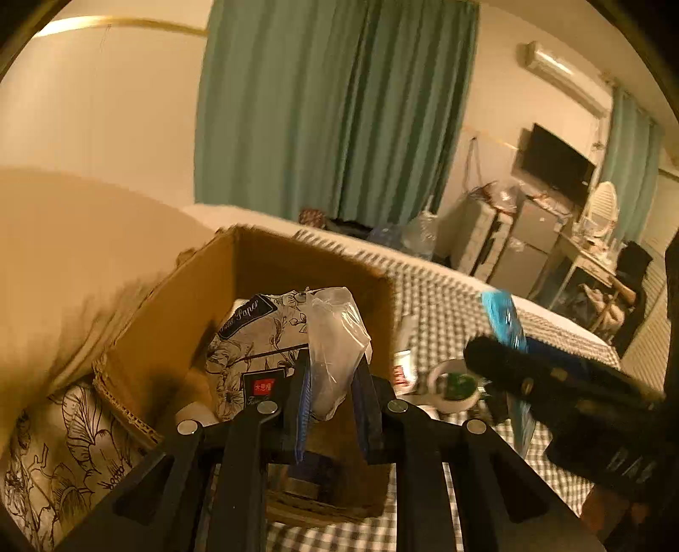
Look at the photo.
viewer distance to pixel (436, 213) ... 1927 mm
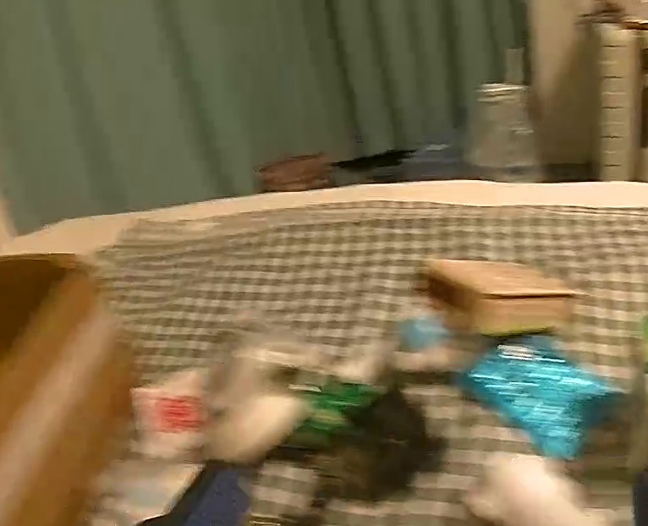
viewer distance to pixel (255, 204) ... 707 mm
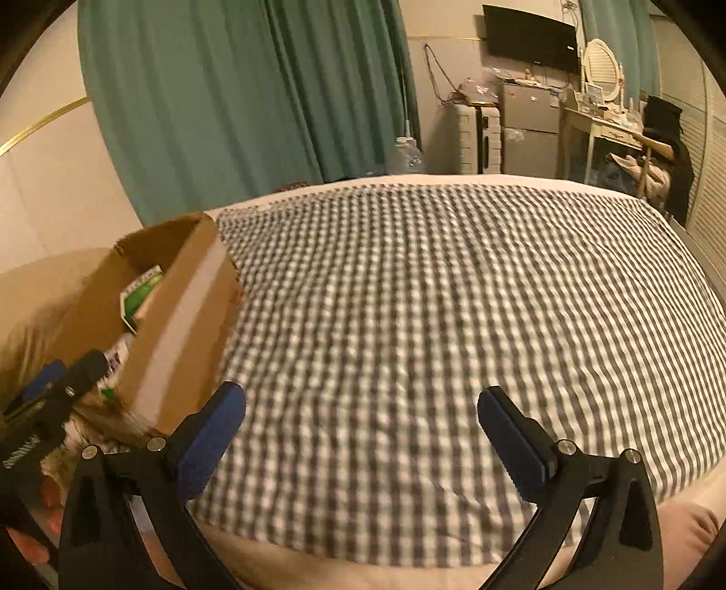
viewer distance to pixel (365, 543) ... 156 mm
